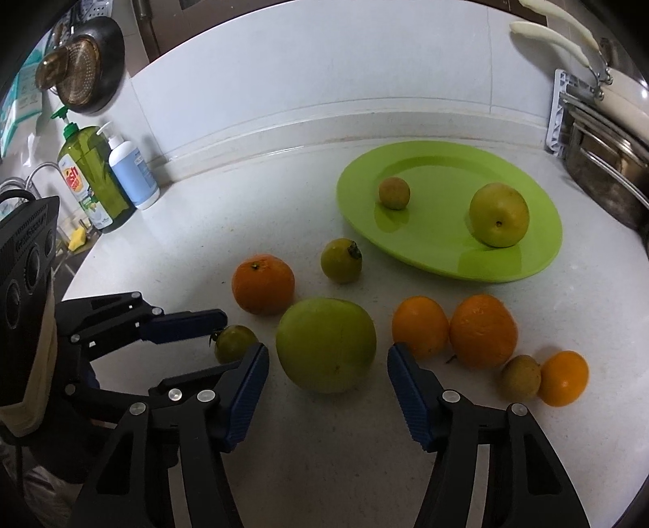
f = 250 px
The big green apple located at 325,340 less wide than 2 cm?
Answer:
No.
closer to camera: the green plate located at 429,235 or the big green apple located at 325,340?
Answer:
The big green apple.
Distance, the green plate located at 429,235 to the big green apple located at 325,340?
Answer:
Approximately 12.5 cm.
